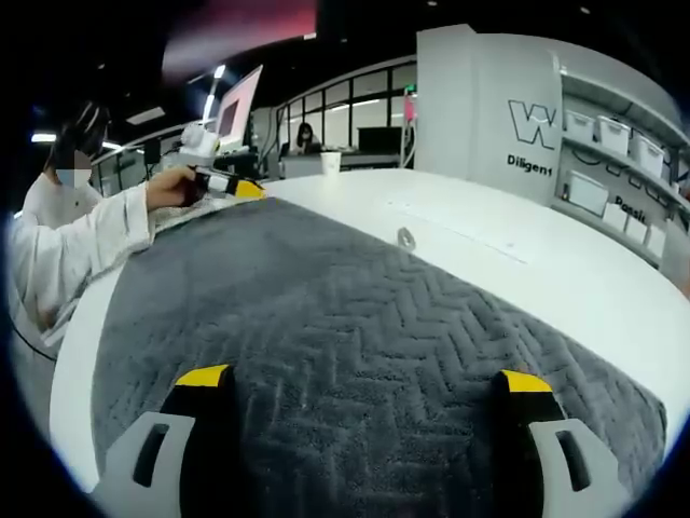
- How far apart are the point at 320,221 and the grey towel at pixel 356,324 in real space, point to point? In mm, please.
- 211mm
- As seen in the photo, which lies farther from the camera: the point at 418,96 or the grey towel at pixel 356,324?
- the point at 418,96
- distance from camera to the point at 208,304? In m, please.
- 0.159m
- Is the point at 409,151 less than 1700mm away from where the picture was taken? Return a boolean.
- false
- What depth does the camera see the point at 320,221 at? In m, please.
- 0.324m
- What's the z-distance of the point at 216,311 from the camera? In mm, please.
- 153mm
